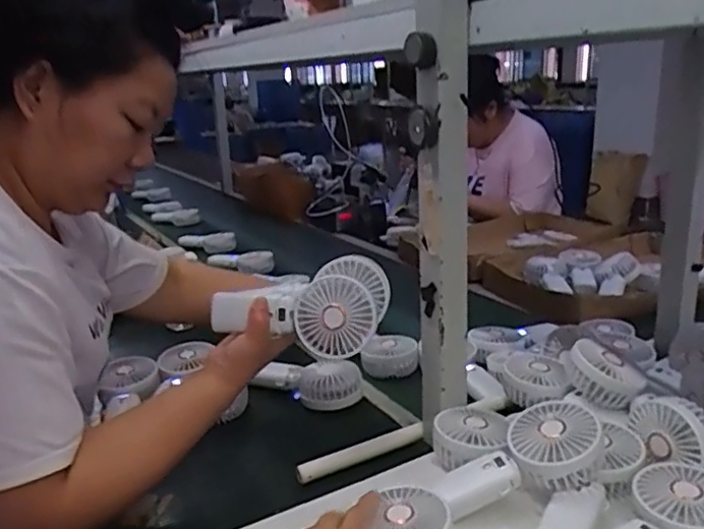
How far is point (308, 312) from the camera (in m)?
0.67
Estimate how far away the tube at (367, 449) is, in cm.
73.0
